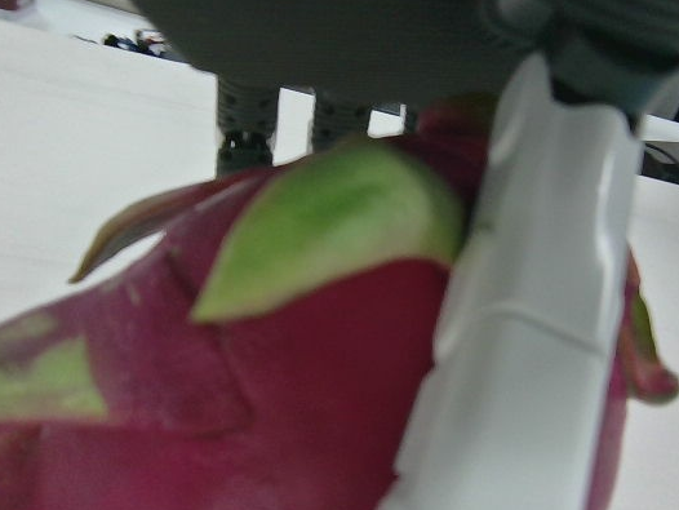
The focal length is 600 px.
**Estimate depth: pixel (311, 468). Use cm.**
approximately 8 centimeters

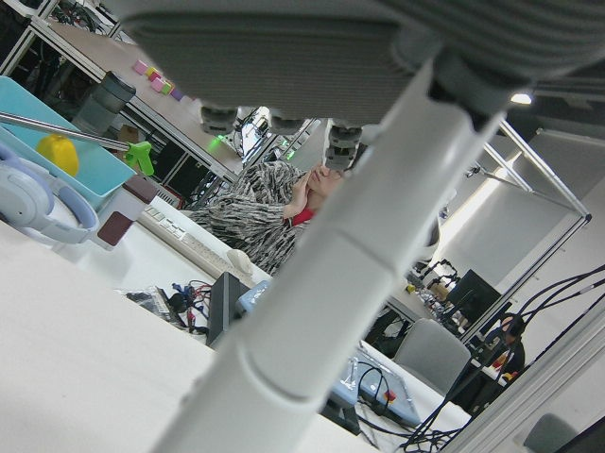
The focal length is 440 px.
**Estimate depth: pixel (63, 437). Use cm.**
approximately 37 centimeters

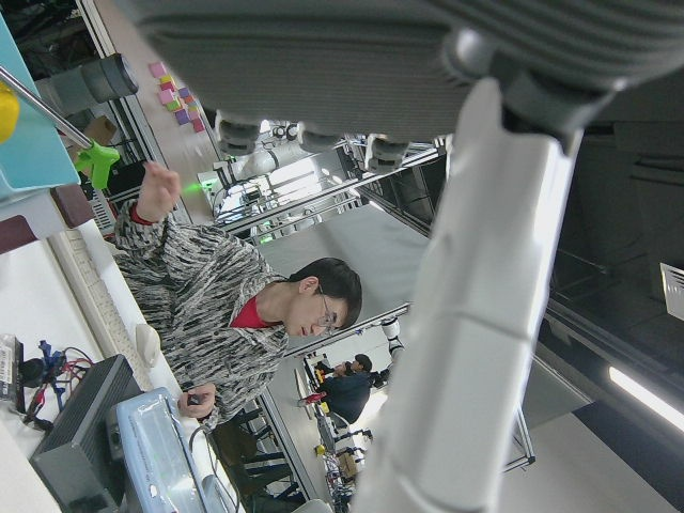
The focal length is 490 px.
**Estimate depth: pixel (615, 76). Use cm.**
approximately 7 centimeters

